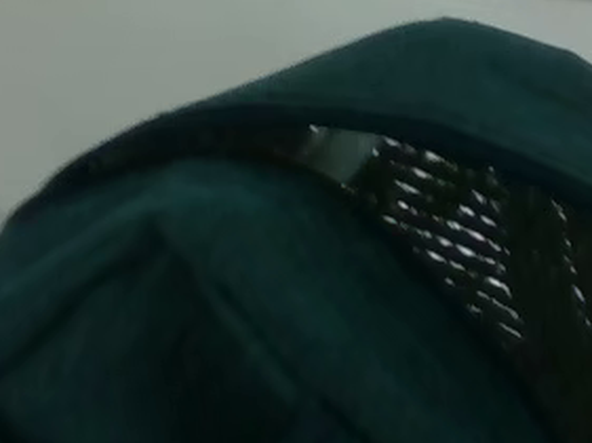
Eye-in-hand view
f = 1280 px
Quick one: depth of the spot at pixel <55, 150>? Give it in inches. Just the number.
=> 15.3
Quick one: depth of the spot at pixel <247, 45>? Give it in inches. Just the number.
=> 17.9
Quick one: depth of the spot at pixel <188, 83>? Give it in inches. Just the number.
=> 17.0
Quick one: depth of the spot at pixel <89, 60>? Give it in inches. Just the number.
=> 16.4
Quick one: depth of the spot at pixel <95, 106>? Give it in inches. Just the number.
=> 16.0
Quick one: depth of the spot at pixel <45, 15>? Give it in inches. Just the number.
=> 16.4
